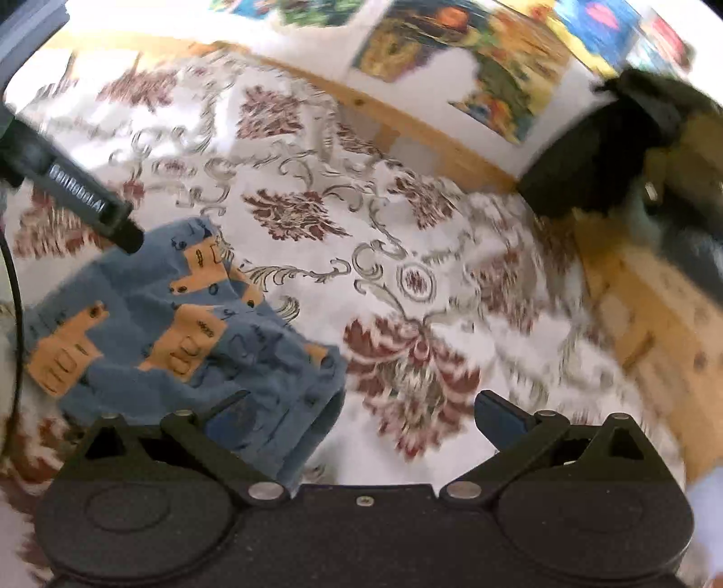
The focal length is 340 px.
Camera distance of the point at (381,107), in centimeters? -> 78.0
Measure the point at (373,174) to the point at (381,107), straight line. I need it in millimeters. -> 312
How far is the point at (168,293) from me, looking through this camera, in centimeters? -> 21.7
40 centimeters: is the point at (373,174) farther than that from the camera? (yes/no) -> Yes
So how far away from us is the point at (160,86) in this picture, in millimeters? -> 406
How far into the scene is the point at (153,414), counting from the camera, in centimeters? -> 17.2
